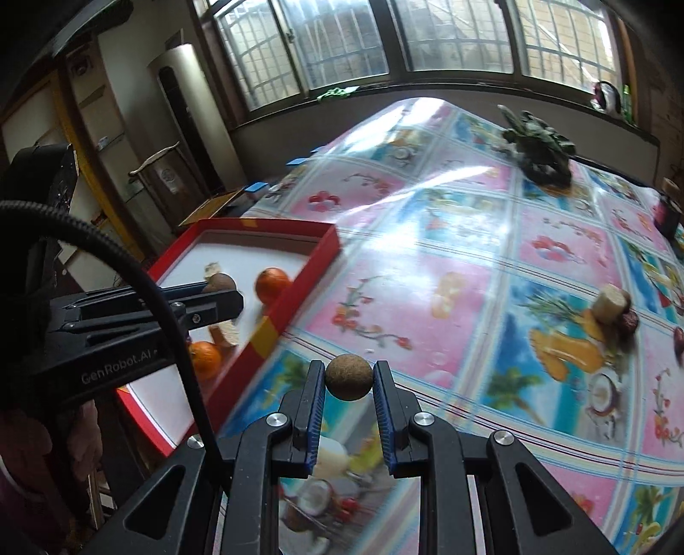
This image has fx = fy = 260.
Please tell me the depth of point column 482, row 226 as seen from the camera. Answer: 25.6 centimeters
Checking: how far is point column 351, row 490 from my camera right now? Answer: 12.8 centimeters
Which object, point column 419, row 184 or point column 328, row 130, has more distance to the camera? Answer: point column 328, row 130
